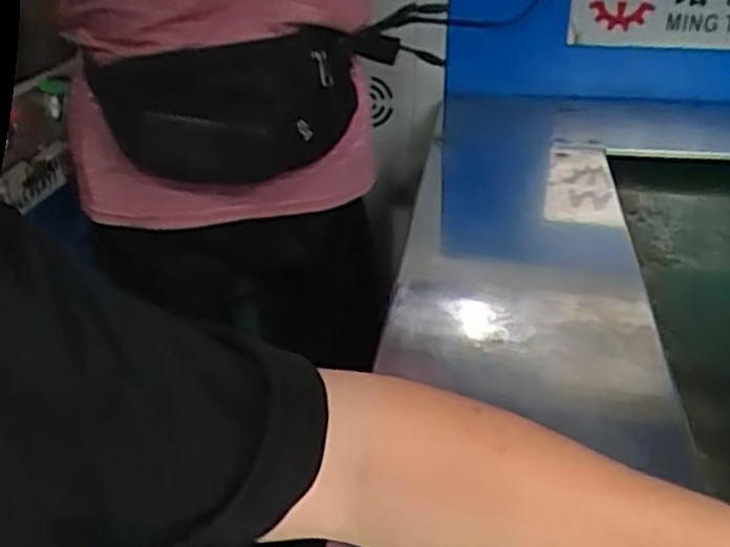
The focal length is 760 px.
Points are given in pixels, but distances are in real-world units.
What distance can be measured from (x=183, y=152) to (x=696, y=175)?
0.702 meters

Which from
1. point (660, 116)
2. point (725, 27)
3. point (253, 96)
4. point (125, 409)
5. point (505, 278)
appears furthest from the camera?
point (505, 278)

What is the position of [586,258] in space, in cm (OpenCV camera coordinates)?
(38.1, -2.6, 130.8)

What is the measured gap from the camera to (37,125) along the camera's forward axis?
0.931m

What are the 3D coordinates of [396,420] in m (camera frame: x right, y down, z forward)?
(0.016, 0.072, 0.375)

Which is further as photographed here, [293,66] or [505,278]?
[505,278]

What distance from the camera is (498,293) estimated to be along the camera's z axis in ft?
4.712

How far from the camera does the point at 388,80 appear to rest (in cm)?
118.6

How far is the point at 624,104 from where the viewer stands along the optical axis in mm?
1254

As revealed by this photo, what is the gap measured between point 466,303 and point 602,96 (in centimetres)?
42.8

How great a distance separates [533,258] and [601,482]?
104.0 centimetres

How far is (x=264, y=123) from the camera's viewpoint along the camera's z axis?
2.401 ft

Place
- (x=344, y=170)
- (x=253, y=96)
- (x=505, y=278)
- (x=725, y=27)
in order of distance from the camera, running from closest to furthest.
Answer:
(x=253, y=96)
(x=344, y=170)
(x=725, y=27)
(x=505, y=278)

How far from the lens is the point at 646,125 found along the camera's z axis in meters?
1.275

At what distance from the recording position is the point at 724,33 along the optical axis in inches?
44.47

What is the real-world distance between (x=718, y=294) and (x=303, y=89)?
35.95 inches

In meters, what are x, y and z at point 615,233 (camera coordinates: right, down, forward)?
(0.407, -0.066, 1.241)

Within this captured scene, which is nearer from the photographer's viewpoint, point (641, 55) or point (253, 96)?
point (253, 96)

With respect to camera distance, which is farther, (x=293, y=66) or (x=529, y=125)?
(x=529, y=125)

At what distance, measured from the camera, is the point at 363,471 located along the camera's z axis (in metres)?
0.368

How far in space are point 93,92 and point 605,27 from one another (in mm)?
777

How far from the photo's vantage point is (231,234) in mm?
839

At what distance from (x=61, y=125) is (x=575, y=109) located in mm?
785
